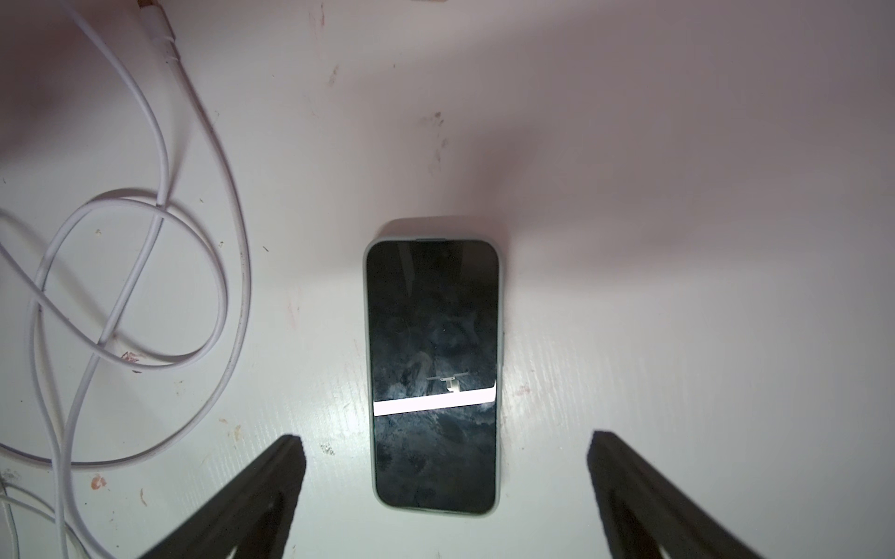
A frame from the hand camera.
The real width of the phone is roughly 7 cm.
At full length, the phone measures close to 15 cm.
